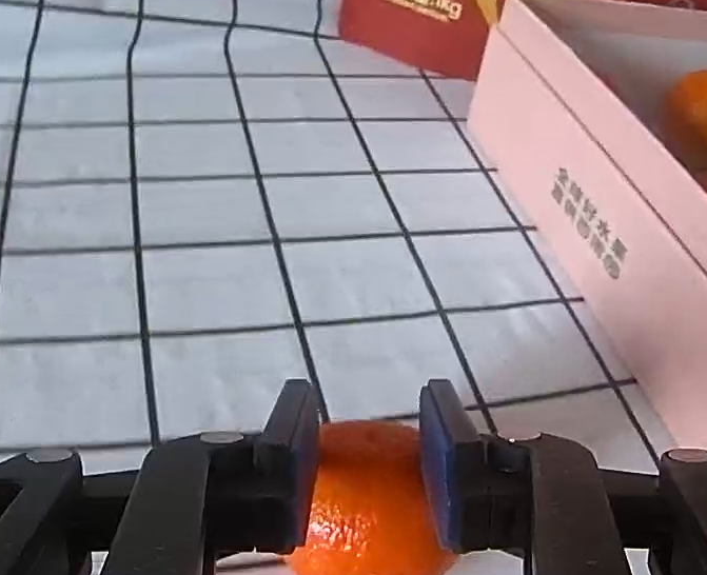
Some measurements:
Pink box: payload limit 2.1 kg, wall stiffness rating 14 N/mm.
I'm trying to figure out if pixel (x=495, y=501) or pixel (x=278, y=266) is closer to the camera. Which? pixel (x=495, y=501)
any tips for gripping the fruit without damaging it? Use light, even pressure from both jaws so the peel doesn't split or bruise, and lift it slowly.
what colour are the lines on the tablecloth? The lines are black.
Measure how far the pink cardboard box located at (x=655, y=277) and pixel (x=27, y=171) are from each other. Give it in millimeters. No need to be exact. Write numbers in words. two hundred twenty-five millimetres
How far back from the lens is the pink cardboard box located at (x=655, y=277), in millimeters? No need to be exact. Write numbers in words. two hundred thirty-three millimetres
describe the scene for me A two-jaw gripper is closed around an orange citrus fruit at the bottom of the view. The surface is covered by a white cloth with a dark grid pattern. On the right is an open pink box with another orange fruit inside, and part of a red package with gold print shows at the top.
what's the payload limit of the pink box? The pink box's payload limit is 2.1 kg.
